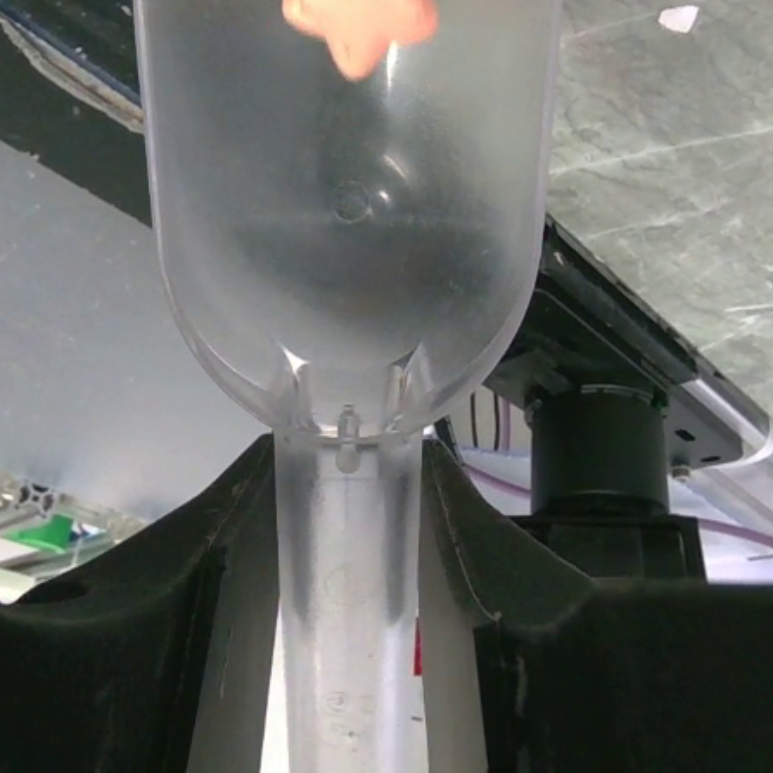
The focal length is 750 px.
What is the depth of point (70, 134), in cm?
25.9
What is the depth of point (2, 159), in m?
0.277
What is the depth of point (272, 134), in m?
0.106
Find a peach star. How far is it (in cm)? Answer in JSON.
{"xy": [358, 4], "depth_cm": 10.1}
